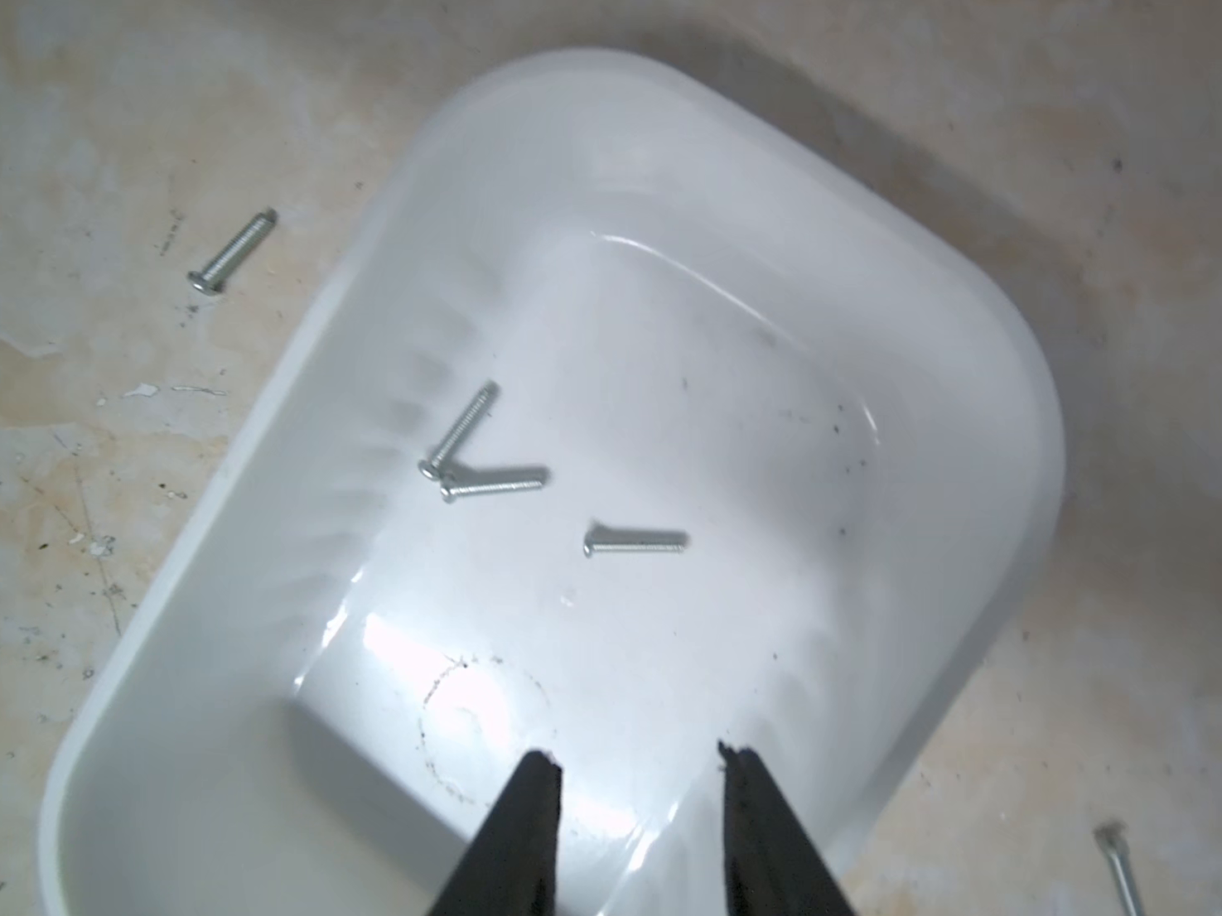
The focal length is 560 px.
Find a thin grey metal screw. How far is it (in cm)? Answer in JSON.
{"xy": [209, 281], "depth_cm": 19.9}
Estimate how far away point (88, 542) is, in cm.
20.2
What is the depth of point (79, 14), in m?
0.204
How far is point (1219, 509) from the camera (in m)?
0.171
